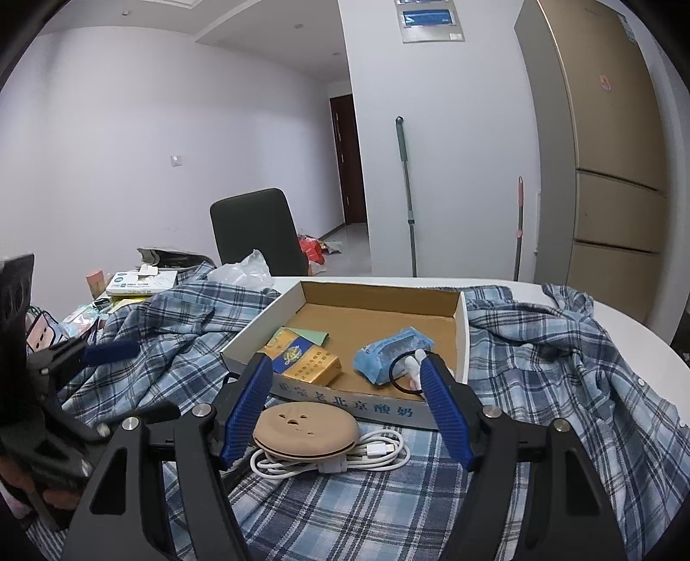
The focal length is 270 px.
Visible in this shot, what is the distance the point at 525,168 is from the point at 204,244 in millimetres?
2147

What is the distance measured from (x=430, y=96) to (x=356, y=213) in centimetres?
314.9

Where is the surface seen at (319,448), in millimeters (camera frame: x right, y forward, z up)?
(-16, 151, -105)

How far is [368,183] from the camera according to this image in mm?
1332

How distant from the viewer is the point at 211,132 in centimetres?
168.5

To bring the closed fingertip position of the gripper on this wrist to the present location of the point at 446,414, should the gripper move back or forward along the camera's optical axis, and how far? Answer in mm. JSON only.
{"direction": "back", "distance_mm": 48}

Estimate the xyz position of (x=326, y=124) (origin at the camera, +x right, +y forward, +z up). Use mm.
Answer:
(-265, 3442, 2455)

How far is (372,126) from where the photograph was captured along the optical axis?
1.19m

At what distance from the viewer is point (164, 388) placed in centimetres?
23.6

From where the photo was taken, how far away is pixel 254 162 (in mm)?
2222

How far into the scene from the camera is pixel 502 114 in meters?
0.90

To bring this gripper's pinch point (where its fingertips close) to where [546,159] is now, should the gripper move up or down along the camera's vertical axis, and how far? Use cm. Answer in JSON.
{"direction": "up", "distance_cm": 61.5}

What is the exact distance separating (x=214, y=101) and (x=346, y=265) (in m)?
2.06

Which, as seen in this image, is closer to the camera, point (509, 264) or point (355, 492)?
point (355, 492)

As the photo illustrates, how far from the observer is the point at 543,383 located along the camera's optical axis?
0.20 meters

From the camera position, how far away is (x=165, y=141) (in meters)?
1.32

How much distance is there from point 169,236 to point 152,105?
3.233ft

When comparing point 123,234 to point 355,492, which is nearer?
point 355,492

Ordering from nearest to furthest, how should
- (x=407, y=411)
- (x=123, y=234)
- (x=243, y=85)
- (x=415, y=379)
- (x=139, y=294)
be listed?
1. (x=407, y=411)
2. (x=415, y=379)
3. (x=139, y=294)
4. (x=123, y=234)
5. (x=243, y=85)

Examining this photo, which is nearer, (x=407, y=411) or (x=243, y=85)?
(x=407, y=411)

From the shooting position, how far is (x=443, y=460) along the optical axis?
163 millimetres

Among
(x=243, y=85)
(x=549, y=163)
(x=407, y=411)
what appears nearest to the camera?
(x=407, y=411)

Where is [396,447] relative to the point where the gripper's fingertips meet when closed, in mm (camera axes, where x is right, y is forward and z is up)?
(39, 46, -86)

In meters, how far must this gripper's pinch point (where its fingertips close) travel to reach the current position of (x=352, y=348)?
0.18

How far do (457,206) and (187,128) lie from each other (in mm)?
1926

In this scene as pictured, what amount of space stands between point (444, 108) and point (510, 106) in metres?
0.35

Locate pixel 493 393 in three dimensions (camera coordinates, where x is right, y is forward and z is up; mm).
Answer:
(145, 213, -102)
